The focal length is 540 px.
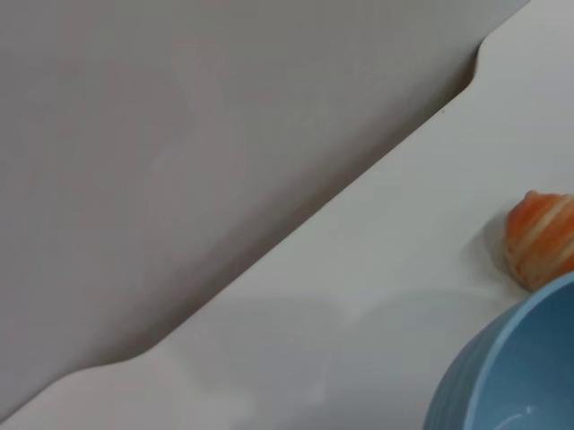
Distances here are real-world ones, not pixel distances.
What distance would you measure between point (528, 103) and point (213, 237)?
0.249 m

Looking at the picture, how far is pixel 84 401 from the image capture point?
0.312 meters

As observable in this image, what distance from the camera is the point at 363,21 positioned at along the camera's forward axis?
1.041ft

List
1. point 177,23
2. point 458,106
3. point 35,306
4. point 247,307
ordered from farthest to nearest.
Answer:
point 458,106, point 247,307, point 35,306, point 177,23

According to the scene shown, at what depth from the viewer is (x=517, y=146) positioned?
1.257 feet

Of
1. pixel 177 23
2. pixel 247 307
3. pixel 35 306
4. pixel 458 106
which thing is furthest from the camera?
pixel 458 106

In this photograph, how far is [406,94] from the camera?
1.348ft

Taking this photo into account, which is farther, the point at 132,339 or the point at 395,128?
the point at 395,128

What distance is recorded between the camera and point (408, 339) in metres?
0.318

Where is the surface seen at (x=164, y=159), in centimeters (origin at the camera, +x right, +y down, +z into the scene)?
(-5.9, -2.9, 27.6)

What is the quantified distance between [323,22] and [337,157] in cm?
12.1

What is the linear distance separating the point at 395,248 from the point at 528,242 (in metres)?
0.077

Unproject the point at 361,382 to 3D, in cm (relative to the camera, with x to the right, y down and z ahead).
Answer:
(4.5, 9.3, 30.8)

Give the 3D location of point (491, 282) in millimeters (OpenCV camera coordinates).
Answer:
(127, 40, 332)

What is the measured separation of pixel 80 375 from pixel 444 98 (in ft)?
1.136

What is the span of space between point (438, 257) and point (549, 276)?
64 mm

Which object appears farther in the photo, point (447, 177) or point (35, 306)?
point (447, 177)

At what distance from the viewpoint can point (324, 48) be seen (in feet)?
1.010

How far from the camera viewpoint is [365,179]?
38.0 centimetres

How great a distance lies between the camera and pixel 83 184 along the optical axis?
25.1 cm

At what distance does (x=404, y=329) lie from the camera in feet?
1.055

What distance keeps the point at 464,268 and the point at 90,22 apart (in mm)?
250

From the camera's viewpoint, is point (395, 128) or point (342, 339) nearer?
point (342, 339)
